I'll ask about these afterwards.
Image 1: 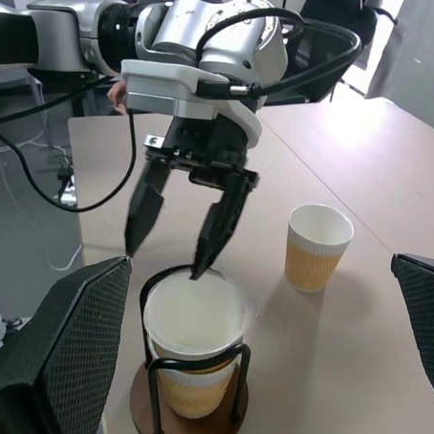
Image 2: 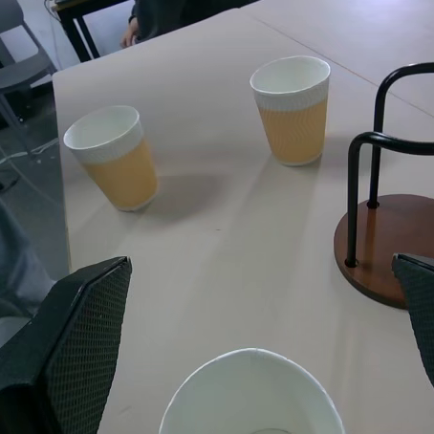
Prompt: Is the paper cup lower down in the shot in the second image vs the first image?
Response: No.

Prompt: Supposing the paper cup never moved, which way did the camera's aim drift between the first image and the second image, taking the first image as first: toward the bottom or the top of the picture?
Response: The bottom.

